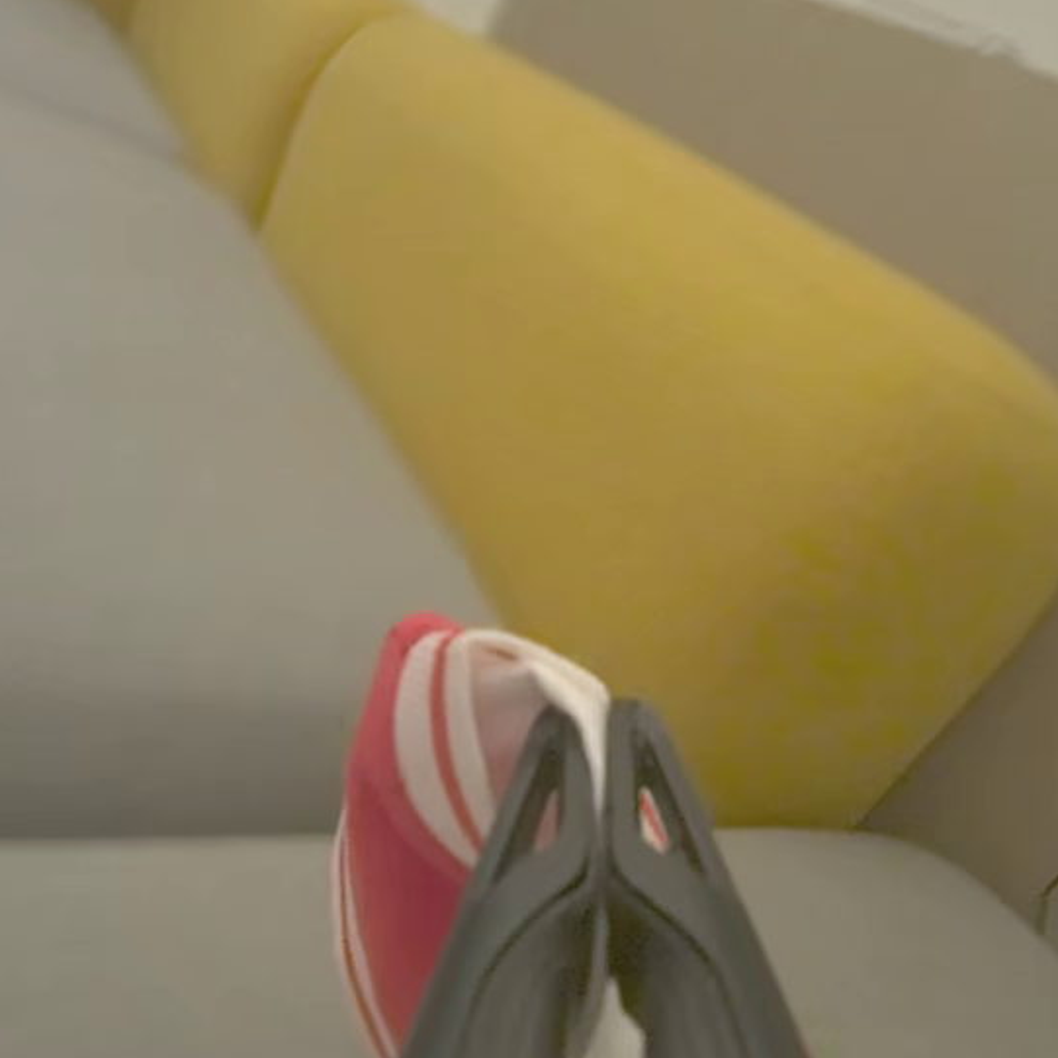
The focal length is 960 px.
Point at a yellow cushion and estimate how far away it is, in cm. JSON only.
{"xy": [751, 466], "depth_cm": 59.5}
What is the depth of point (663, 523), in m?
0.626
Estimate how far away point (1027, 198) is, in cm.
79.9
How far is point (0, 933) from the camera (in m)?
0.315
